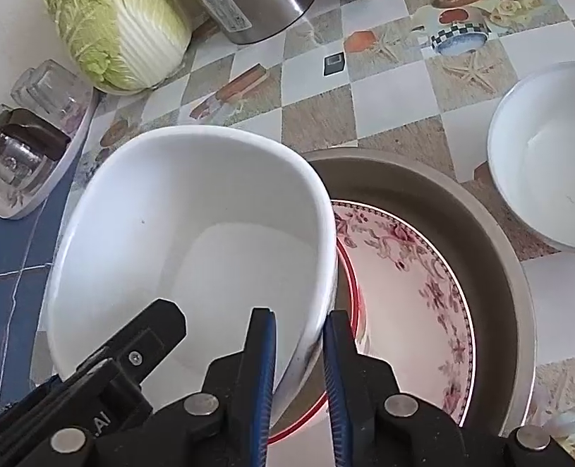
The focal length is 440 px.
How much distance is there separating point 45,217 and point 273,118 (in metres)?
0.366

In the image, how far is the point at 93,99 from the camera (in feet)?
1.947

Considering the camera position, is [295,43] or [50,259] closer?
[295,43]

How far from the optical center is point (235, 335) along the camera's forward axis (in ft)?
0.569

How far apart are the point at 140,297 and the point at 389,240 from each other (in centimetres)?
12.7

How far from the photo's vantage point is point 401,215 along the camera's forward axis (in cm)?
22.3

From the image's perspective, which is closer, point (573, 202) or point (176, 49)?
point (573, 202)

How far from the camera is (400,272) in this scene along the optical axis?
0.223m

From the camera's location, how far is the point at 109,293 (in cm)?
16.9

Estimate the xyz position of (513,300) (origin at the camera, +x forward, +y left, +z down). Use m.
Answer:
(0.167, -0.097, 0.030)

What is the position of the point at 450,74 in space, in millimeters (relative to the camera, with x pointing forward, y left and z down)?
(305, -128, -123)

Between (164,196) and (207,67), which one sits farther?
(207,67)

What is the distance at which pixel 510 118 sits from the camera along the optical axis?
213 millimetres

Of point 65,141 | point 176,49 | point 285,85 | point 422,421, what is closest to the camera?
point 422,421

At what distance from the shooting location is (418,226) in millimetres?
213

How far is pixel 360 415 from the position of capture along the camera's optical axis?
78 millimetres

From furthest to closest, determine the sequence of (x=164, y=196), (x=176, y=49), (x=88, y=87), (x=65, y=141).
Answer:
(x=88, y=87) > (x=65, y=141) > (x=176, y=49) > (x=164, y=196)

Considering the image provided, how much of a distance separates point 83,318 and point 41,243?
430 mm

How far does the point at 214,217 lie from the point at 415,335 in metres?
0.116

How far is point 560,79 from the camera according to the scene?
7.99 inches

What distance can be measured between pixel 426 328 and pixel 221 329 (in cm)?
10.2

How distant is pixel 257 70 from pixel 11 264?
443 mm

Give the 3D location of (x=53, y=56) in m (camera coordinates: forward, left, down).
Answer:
(0.630, 0.409, -0.303)
